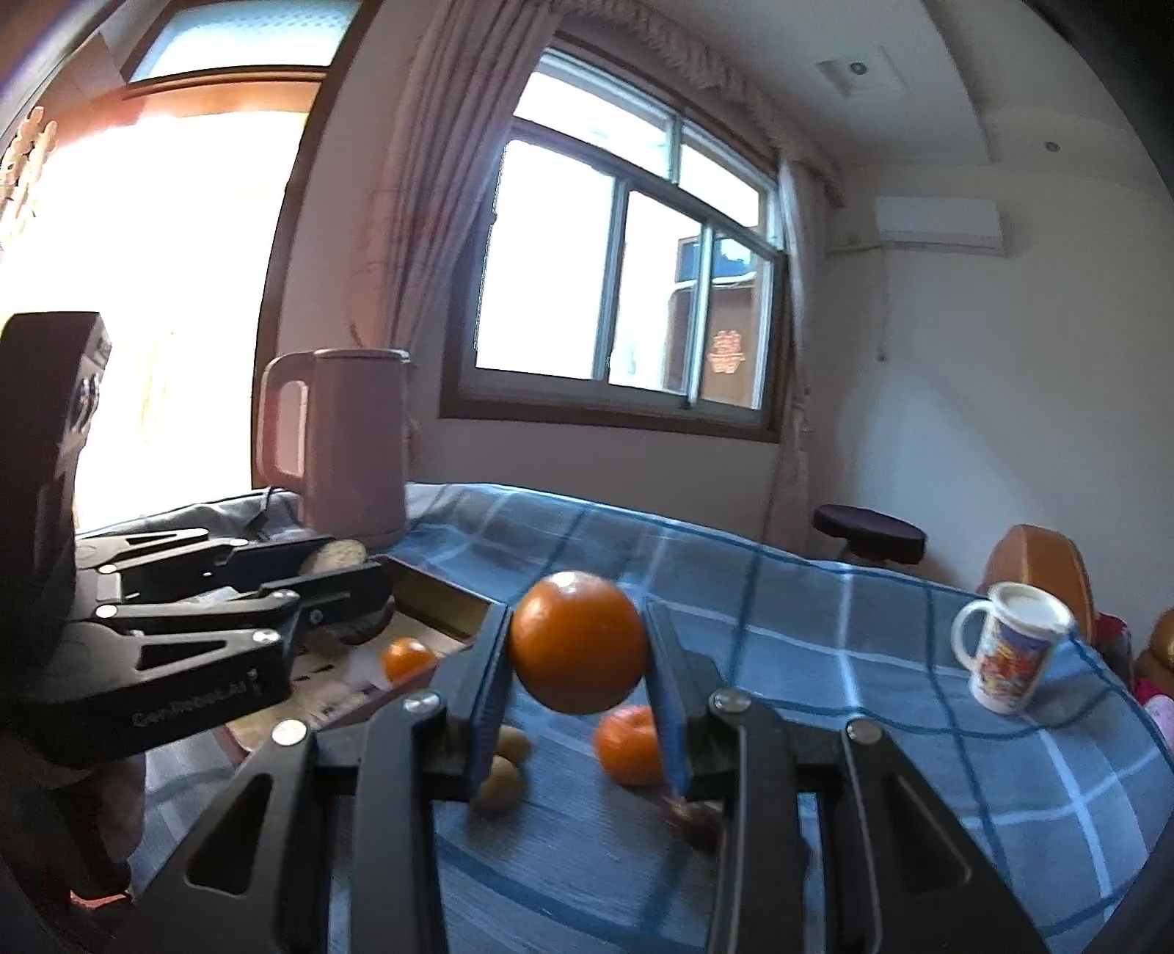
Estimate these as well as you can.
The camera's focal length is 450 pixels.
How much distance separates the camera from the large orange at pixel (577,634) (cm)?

9.6

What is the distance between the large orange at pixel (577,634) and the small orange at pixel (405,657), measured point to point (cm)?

19.3

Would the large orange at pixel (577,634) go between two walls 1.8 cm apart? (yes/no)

No

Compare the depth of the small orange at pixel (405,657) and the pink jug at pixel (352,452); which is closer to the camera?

small orange

